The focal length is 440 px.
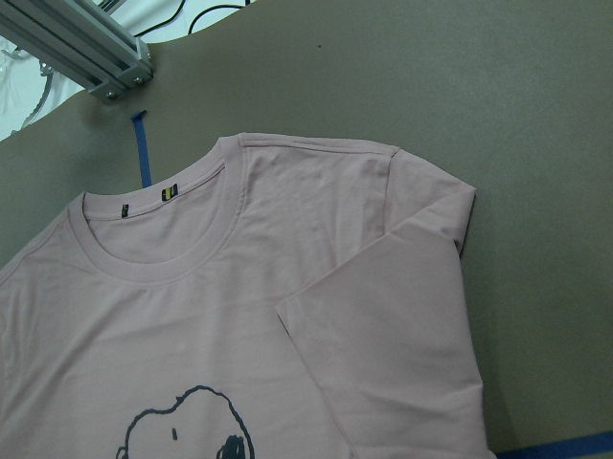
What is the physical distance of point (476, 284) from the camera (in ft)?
0.928

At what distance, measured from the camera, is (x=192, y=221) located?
0.374 metres

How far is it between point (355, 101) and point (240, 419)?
252 millimetres

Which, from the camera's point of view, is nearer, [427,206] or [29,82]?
[427,206]

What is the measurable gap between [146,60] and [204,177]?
5.19 inches

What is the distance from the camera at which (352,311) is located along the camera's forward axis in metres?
0.305

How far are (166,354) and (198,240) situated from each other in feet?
0.309

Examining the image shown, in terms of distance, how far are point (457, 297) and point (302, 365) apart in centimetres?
11.6

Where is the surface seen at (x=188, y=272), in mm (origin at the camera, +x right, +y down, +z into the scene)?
(-98, 36, 363)

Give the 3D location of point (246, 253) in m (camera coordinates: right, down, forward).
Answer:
(-0.048, 0.020, 0.347)

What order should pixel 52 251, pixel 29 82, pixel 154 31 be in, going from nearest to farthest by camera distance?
pixel 52 251
pixel 154 31
pixel 29 82

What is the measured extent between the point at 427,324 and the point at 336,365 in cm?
6.8

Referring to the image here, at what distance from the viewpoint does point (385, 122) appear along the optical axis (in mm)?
331

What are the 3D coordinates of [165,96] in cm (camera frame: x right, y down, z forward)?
(-13.4, -12.4, 41.7)

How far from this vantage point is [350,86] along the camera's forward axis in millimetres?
349

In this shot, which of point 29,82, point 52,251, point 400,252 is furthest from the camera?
point 29,82

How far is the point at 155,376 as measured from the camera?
1.154 ft

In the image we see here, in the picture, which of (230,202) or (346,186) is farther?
(230,202)

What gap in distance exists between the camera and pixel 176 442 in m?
0.332

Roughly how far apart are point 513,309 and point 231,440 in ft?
0.698

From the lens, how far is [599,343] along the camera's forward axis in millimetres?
251

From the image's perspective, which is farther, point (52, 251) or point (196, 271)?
point (52, 251)

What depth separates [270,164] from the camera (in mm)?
357
